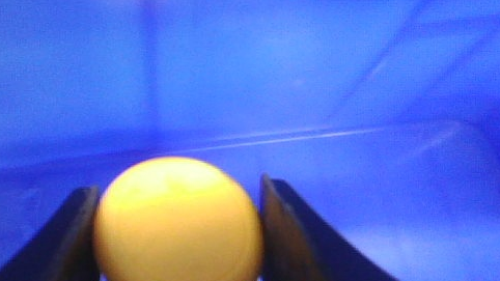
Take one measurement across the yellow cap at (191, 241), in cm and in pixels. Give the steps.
True span ~ 3.4 cm
Edge pixels: (94, 241), (261, 241)
Apparent span = 261 - 94 = 167 px
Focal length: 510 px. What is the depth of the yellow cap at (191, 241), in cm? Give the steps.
Depth = focal length * true span / apparent span = 510 * 3.4 / 167 = 10.4 cm
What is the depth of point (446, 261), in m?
0.177
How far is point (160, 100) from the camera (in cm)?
15.9
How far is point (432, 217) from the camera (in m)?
0.182
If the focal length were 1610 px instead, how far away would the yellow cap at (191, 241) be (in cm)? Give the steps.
Depth = focal length * true span / apparent span = 1610 * 3.4 / 167 = 32.8 cm
